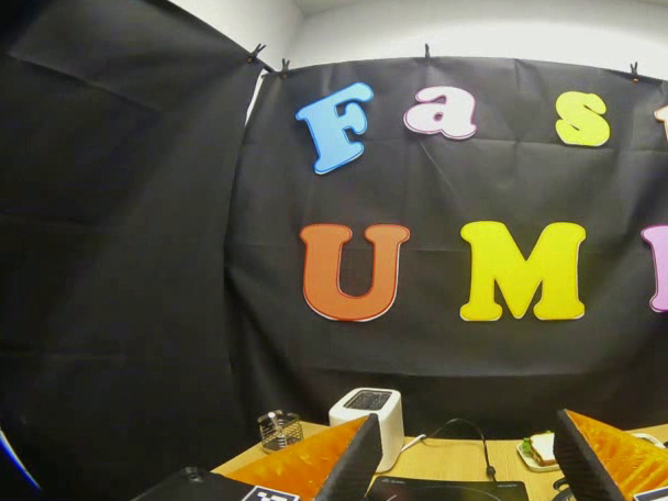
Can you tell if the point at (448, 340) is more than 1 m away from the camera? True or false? false
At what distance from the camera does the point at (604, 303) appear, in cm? about 69.4 cm
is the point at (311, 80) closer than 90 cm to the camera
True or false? false
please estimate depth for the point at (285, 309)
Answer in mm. about 1001 mm
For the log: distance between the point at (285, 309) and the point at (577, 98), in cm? about 119.0 cm
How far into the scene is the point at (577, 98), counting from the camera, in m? about 0.847 m
